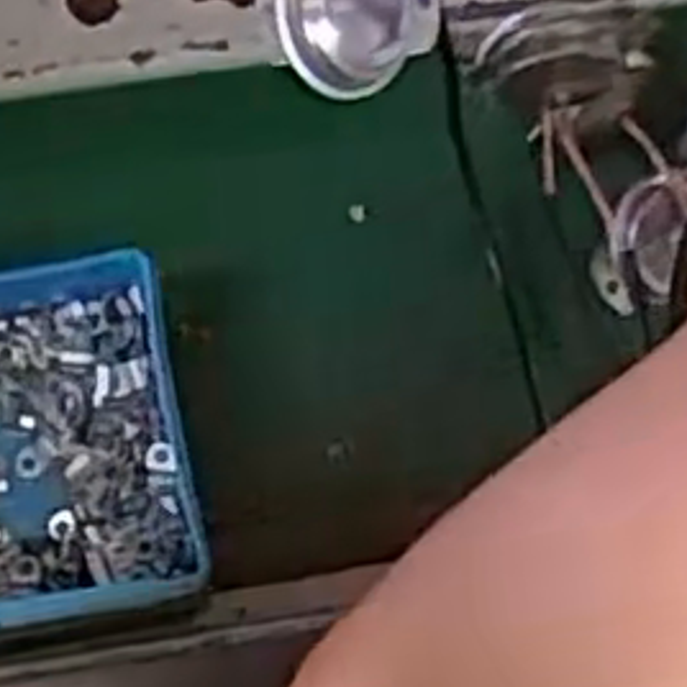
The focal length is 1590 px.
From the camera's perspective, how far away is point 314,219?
1.148 feet

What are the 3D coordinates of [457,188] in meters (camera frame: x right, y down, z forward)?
(0.024, -0.032, 0.336)

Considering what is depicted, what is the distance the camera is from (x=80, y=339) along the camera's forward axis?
0.323 meters

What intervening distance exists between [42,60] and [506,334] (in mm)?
116

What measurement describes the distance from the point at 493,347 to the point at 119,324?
7.6 centimetres

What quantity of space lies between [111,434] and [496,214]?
92 mm

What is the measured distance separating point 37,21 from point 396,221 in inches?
3.51

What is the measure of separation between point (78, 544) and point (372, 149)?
107 millimetres

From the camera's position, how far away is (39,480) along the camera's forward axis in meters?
0.313

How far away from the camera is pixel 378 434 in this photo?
1.083 feet

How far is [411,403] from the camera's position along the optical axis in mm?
329

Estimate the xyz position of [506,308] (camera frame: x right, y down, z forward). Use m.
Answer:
(0.033, -0.007, 0.329)

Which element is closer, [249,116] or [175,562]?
[175,562]

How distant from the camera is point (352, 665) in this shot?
0.201m

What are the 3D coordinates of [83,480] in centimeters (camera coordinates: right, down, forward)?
(-5.2, 2.7, 31.1)

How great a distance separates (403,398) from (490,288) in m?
0.029

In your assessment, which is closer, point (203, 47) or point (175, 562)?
point (175, 562)

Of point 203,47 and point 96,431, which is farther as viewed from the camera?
point 203,47

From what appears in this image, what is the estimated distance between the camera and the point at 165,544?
0.305 meters

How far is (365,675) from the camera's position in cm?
19.9

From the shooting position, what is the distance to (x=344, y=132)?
35.1 centimetres
